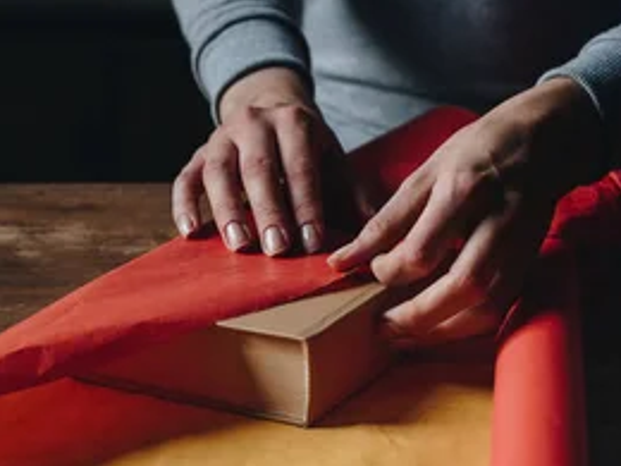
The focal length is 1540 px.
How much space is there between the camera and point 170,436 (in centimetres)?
79

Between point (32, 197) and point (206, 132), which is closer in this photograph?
point (32, 197)

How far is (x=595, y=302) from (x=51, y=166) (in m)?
1.44

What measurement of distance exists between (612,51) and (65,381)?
1.57 ft

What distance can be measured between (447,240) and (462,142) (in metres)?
0.08

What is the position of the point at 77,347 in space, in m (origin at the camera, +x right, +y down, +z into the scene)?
(-0.12, 0.06, 0.82)

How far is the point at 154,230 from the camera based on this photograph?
1161mm

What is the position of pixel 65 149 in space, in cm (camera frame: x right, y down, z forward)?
(-37, -13, 233)

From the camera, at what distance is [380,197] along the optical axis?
107cm

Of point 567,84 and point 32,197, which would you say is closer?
point 567,84

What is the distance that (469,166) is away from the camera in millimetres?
951

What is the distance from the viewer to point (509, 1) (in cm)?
141

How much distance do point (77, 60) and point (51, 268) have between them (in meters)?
1.25

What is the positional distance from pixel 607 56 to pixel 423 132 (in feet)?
0.51

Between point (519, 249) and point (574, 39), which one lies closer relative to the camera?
point (519, 249)

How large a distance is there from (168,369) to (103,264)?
27 cm

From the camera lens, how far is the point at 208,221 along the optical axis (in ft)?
3.41

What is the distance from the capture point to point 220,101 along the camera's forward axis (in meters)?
1.24

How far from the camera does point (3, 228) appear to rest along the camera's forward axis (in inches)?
46.4

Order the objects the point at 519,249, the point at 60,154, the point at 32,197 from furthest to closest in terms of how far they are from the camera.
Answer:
the point at 60,154, the point at 32,197, the point at 519,249

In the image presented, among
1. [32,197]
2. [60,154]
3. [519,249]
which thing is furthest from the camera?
[60,154]

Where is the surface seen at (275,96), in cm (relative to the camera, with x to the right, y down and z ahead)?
(-3, -10, 117)

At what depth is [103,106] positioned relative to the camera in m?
2.33
